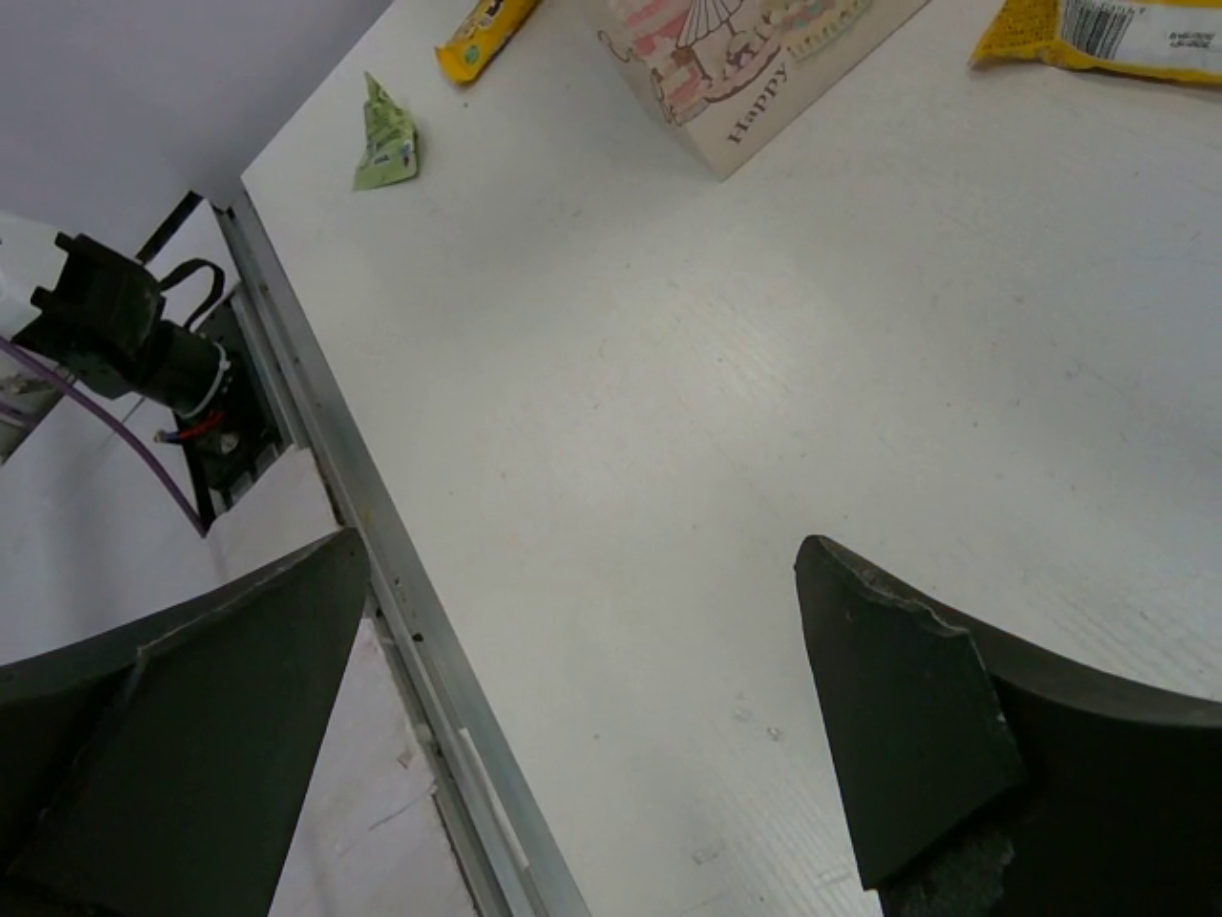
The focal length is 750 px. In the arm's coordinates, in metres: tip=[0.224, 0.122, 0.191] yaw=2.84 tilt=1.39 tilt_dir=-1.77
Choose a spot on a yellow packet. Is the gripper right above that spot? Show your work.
Yellow packet: pixel (1156, 39)
Spot straight below the gripper: (820, 702)
Error right in the image ≈ 0.175 m
Error up in the image ≈ 0.243 m
Image right, in the arm's axes = (cos(yaw), sin(yaw)) = (cos(2.84), sin(2.84)) = (-0.955, 0.297)
Image up, in the arm's axes = (-sin(yaw), cos(yaw)) = (-0.297, -0.955)
Move = error right × image right + error up × image up = 0.175 × (-0.955, 0.297) + 0.243 × (-0.297, -0.955) = (-0.239, -0.180) m
New position = tip + move = (0.224, 0.122) + (-0.239, -0.180) = (-0.015, -0.058) m
Distance to move = √((-0.239)² + (-0.180)²) = 0.299 m
Lined up (within 0.02 m)? 0.299 ≥ 0.02, so no
